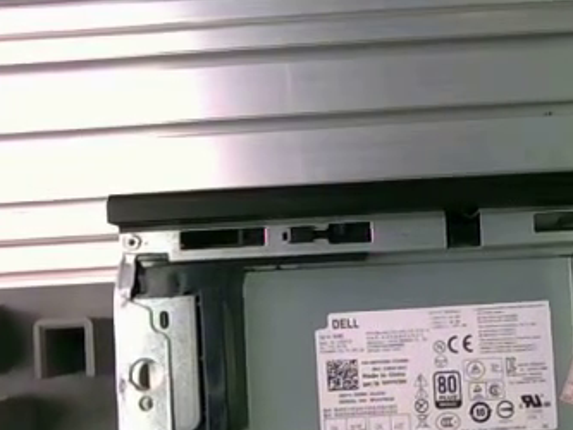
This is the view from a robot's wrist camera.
(1) How much distance separates the camera from pixel (271,231)? Answer in metres. A rough figure will do.
Solution: 0.22 m
(2) I want to know how far pixel (458,112) is from the camera. Answer in metres. A rough figure will do.
Solution: 0.38 m
(3) Q: distance between pixel (458,112) and pixel (346,303)? Answer in metres. A rough figure will do.
Solution: 0.20 m
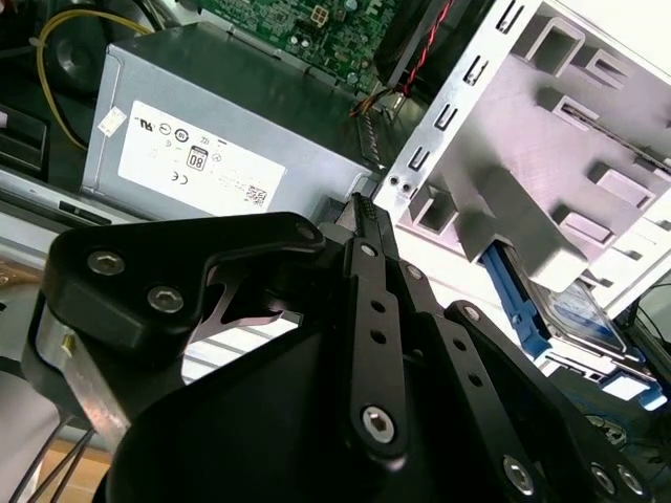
(4) How much distance separates the camera from pixel (356,305)? Answer in metres. A rough figure will do.
Solution: 0.09 m
(5) I want to know how far pixel (401,439) is from the camera. Answer in metres. A rough figure will do.
Solution: 0.06 m
(6) Q: distance between pixel (21,25) and pixel (194,266)? Answer in metres. A rough figure will do.
Solution: 0.32 m
